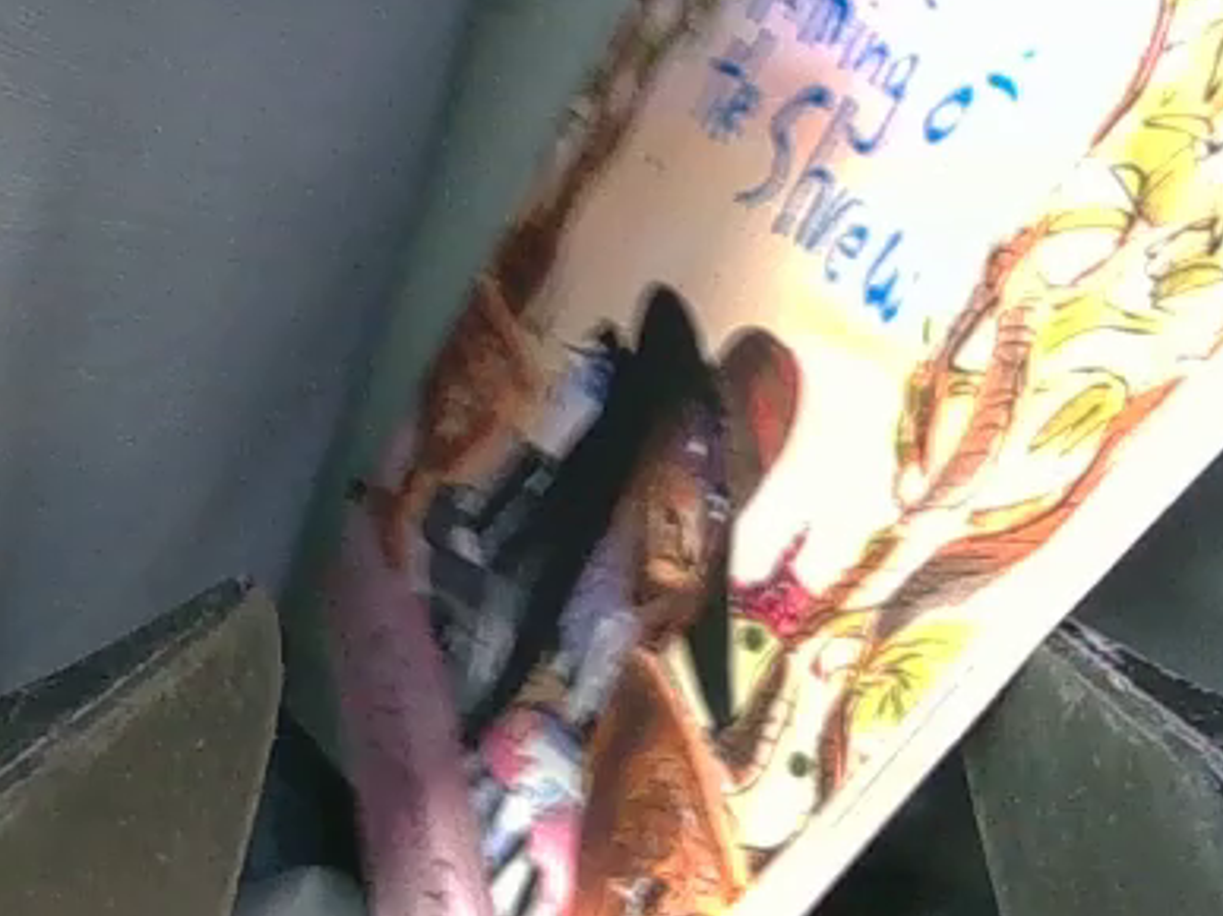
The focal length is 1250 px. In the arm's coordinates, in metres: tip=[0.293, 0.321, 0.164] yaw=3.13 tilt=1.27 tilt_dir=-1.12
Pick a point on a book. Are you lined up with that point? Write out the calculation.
Book: pixel (1076, 143)
Going straight down, the gripper lands at: (693, 607)
Offset right in the picture ≈ 0.050 m
Offset up in the picture ≈ 0.047 m
Picture right, in the arm's axes = (cos(yaw), sin(yaw)) = (cos(3.13), sin(3.13)) = (-1.000, 0.012)
Picture up, in the arm's axes = (-sin(yaw), cos(yaw)) = (-0.012, -1.000)
Move = offset right * picture right + offset up * picture up = 0.050 * (-1.000, 0.012) + 0.047 * (-0.012, -1.000) = (-0.051, -0.046) m
New position = tip + move = (0.293, 0.321) + (-0.051, -0.046) = (0.242, 0.275) m
Distance to move = sqrt((-0.051)^2 + (-0.046)^2) = 0.069 m
Lined up (within 0.02 m)? 0.069 >= 0.02, so no
